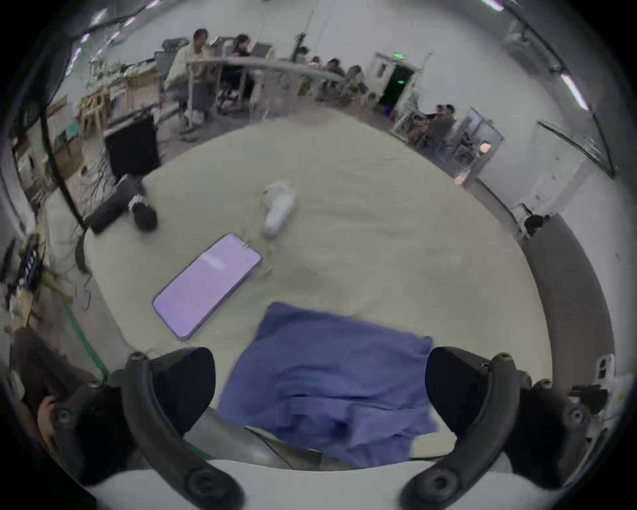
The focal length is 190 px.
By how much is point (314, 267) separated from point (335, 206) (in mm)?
177

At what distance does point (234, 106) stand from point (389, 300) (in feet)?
9.607

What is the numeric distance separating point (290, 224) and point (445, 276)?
15.58 inches

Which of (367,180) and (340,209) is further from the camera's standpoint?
(367,180)

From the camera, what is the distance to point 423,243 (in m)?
0.454

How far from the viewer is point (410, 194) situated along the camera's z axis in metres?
0.596

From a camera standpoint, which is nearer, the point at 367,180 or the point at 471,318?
the point at 471,318

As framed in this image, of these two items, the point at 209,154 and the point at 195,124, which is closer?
the point at 209,154

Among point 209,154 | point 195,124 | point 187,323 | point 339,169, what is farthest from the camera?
point 195,124

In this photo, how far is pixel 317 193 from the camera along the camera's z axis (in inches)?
17.00

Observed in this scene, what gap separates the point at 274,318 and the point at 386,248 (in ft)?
0.907

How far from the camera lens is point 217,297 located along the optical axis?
234 millimetres

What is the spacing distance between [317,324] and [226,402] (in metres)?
0.161

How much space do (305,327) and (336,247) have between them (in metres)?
0.168

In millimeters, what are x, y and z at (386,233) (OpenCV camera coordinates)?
(159, -52, 425)

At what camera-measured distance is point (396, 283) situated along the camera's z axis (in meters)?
0.351

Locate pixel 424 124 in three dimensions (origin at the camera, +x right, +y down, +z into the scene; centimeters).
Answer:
(220.4, -272.3, 290.8)

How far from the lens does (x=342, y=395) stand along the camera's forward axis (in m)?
0.185

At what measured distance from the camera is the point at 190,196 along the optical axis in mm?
320

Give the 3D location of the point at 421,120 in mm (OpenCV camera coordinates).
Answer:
(2216, -2909, 2987)

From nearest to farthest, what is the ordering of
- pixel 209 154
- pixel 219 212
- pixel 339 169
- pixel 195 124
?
pixel 219 212 < pixel 209 154 < pixel 339 169 < pixel 195 124

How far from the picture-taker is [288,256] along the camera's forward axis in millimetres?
313

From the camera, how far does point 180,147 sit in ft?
4.004
